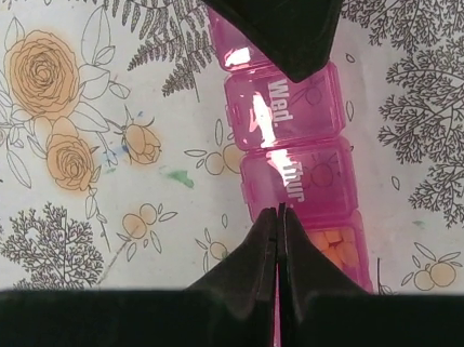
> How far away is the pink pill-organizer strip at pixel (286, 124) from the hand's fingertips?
Approx. 1.3 in.
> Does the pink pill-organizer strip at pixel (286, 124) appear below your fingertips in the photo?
No.
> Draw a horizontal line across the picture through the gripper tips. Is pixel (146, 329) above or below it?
Below.
